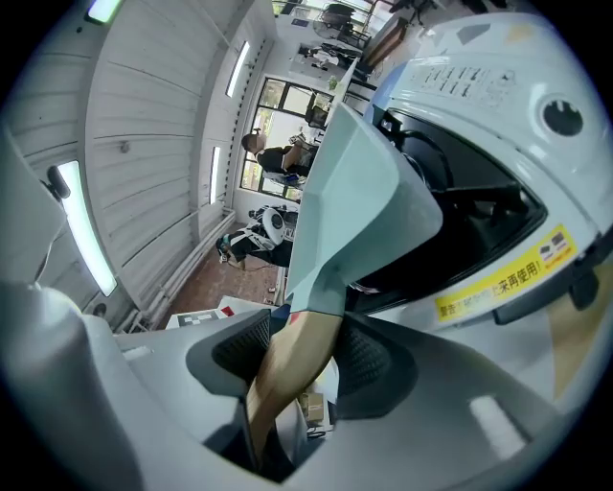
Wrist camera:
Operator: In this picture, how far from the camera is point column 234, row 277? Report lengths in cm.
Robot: 289.0 centimeters
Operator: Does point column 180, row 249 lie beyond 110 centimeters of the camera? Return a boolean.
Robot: true
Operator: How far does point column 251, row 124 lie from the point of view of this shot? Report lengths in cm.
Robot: 318.9 centimeters
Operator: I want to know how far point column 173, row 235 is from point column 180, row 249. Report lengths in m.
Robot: 0.429 meters
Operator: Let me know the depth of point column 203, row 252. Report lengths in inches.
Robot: 113.7 inches
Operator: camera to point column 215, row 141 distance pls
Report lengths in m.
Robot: 2.541 meters
